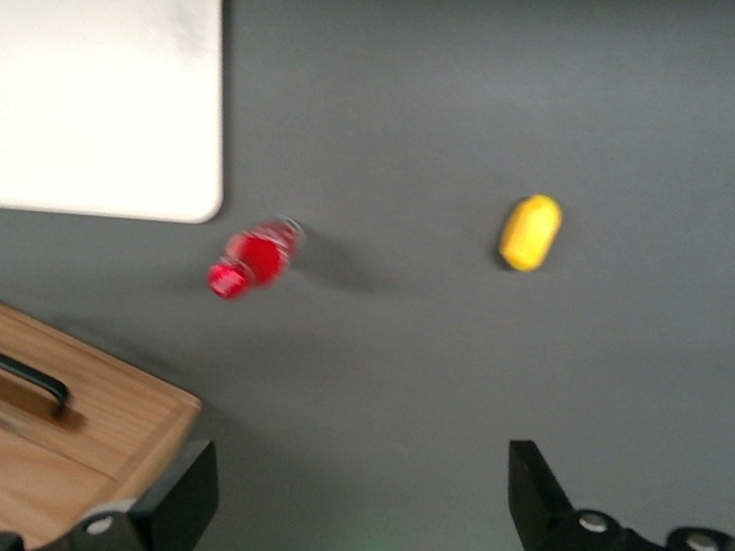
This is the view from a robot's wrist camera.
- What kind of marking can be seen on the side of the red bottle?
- It has blurry white markings on a red background.
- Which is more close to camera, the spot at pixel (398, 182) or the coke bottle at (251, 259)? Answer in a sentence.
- The coke bottle at (251, 259) is closer to the camera.
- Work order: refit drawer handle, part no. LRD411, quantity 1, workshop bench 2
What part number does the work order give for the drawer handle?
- LRD411
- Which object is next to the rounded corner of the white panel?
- The red bottle
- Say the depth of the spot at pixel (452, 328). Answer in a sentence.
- I'd say 577 millimetres.
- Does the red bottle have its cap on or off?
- Cap on
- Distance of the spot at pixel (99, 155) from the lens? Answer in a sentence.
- It's about 546 millimetres away.
